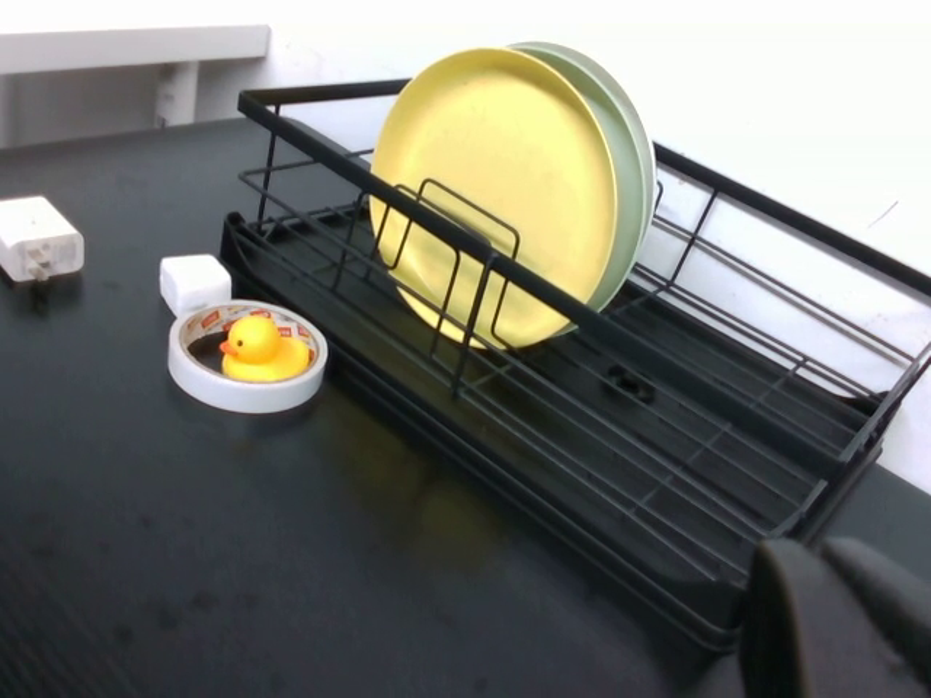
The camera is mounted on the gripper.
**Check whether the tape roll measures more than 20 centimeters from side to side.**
no

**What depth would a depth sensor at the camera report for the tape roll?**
It's roughly 49.6 centimeters from the lens.

